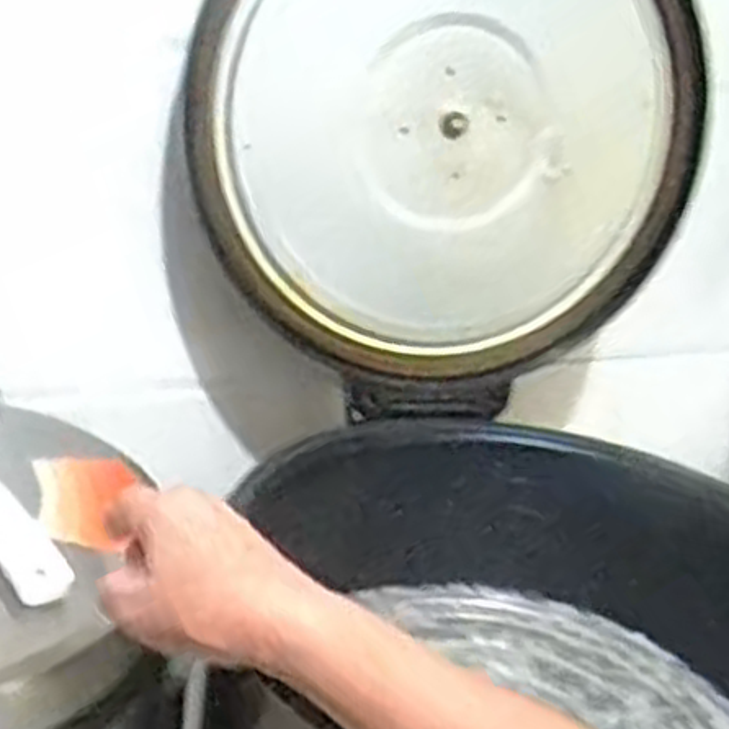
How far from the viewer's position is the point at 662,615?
3.115 ft

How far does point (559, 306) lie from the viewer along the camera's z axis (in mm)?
991

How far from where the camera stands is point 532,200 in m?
0.956

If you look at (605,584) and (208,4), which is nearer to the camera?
(208,4)

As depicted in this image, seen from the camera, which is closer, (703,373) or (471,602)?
(471,602)

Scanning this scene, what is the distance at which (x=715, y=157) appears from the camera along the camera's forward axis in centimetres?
141.1

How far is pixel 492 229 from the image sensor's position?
955 millimetres

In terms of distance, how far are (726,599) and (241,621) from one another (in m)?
0.591

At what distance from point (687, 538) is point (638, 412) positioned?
0.594 m

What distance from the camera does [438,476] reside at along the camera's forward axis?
1.019 meters

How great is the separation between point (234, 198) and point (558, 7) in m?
0.318

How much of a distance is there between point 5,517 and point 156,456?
0.427 m

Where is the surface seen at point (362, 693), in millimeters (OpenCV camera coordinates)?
(-1, 115, 398)

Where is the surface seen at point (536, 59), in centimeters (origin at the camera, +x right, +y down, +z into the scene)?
(14.7, -26.0, 97.4)

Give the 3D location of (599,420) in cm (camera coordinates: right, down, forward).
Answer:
(31.2, 7.5, 153.6)

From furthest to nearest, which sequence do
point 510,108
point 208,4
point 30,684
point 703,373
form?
1. point 703,373
2. point 510,108
3. point 208,4
4. point 30,684

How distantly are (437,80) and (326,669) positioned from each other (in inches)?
24.83

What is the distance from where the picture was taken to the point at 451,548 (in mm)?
1031

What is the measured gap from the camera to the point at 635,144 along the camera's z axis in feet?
3.229

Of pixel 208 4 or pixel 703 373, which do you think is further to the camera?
pixel 703 373

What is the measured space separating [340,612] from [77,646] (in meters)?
0.228

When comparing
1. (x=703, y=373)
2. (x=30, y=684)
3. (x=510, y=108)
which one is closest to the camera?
(x=30, y=684)

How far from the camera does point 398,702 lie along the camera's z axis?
15.47 inches
